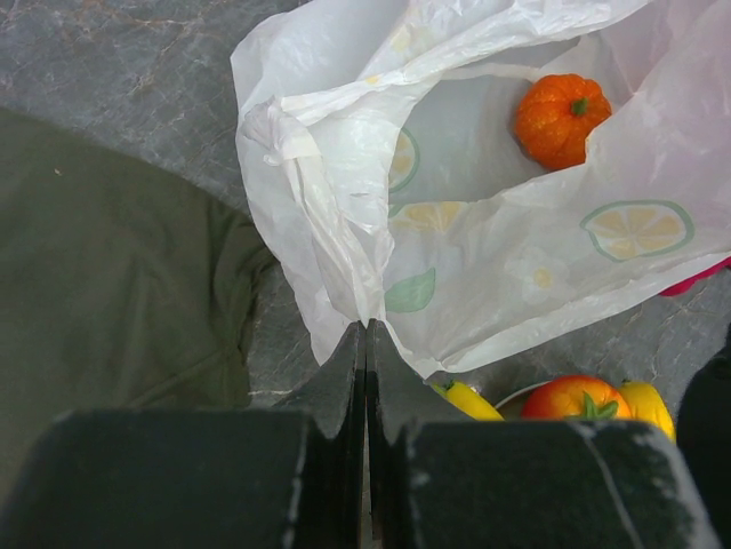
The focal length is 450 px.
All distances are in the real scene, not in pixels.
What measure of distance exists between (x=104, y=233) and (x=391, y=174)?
0.213 metres

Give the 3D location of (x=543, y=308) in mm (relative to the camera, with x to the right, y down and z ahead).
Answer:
(98, 18, 254)

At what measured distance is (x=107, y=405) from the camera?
26.8 cm

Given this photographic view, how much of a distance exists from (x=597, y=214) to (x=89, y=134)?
1.216 feet

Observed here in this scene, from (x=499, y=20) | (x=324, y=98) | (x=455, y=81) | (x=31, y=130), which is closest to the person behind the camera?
(x=324, y=98)

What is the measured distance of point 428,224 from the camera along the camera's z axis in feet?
1.110

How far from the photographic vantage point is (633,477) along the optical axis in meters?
0.031

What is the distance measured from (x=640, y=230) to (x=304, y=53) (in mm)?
215

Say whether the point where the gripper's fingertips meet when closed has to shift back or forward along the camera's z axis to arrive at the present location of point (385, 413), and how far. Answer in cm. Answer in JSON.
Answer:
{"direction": "back", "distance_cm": 7.3}

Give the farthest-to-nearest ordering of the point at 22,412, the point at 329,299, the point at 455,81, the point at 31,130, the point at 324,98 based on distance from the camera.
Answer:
the point at 455,81, the point at 31,130, the point at 22,412, the point at 324,98, the point at 329,299

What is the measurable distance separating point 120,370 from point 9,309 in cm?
8.0

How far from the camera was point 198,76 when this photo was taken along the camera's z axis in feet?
1.203

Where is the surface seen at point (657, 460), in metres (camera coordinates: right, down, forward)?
(0.020, 0.013, 0.032)

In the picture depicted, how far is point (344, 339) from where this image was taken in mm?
128

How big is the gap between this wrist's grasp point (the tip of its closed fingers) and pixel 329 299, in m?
0.017

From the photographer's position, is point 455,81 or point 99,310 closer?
point 99,310

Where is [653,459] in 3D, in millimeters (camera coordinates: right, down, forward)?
(20, 13, 32)

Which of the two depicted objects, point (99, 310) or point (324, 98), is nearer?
point (324, 98)

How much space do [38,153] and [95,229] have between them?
62 millimetres

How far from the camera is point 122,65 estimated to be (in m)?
0.357

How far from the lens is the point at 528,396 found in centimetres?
35.5

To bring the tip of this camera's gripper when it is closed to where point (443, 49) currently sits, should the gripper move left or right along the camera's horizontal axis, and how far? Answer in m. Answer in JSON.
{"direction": "right", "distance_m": 0.042}

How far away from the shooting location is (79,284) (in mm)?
293

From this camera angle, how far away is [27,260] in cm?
28.6

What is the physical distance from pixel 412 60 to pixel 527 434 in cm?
25.3

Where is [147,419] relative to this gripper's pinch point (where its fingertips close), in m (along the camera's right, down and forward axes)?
(-0.015, -0.008, -0.116)

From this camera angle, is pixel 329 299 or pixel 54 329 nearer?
pixel 329 299
